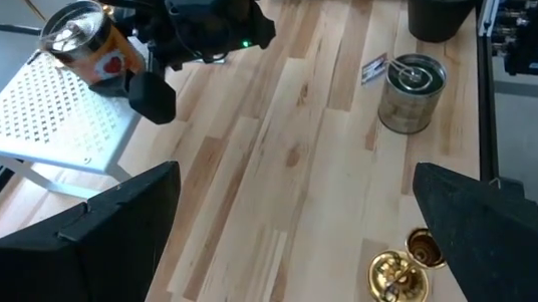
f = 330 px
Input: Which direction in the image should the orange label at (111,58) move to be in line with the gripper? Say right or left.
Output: right
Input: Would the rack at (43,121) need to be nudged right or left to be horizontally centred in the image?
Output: right
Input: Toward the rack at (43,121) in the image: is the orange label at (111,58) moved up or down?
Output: down
